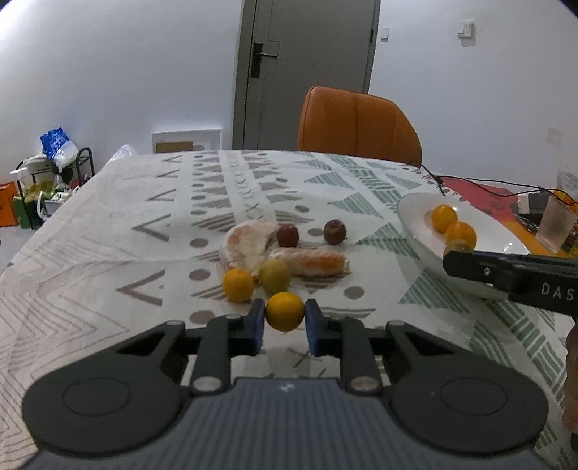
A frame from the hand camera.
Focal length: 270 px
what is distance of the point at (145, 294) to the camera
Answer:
Approx. 0.194 meters.
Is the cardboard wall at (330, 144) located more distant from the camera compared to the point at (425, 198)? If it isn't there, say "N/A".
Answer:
N/A
